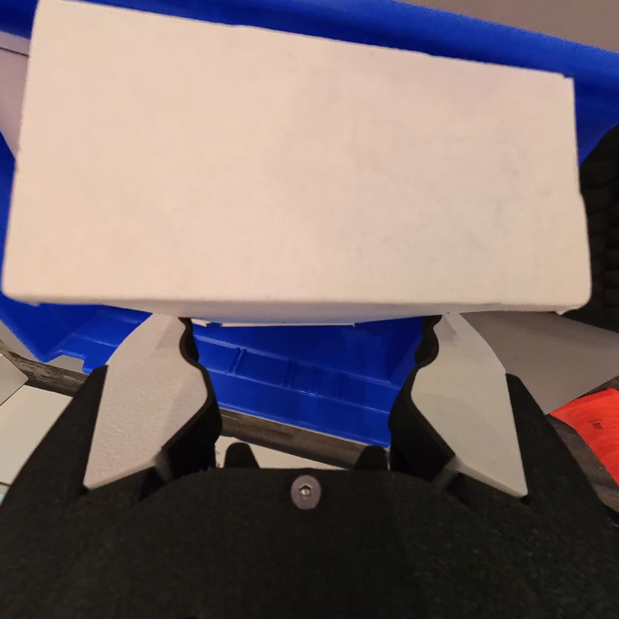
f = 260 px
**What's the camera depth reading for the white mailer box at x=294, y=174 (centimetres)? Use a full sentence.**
The white mailer box at x=294, y=174 appears at a camera distance of 5.3 cm.

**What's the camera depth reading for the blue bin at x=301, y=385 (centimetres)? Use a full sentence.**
The blue bin at x=301, y=385 appears at a camera distance of 21.8 cm.

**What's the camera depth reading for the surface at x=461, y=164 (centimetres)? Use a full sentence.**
The surface at x=461, y=164 appears at a camera distance of 5.6 cm.

